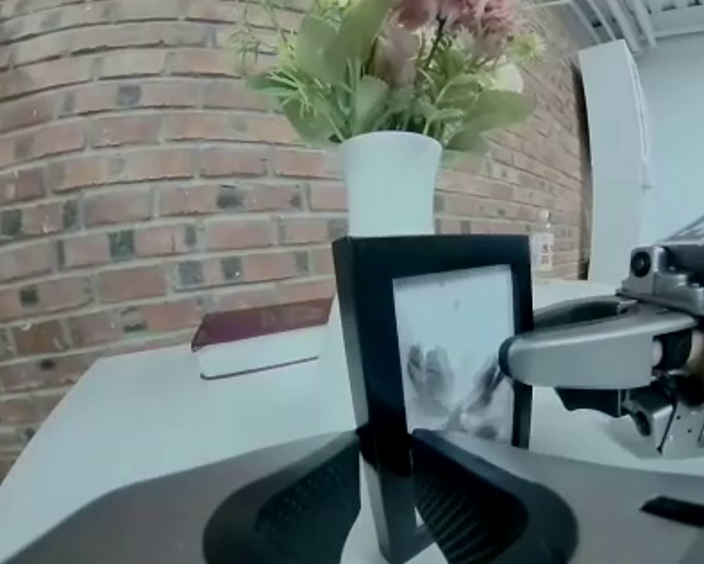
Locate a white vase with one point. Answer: (392,186)
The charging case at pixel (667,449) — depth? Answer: I can't find the charging case in this picture.
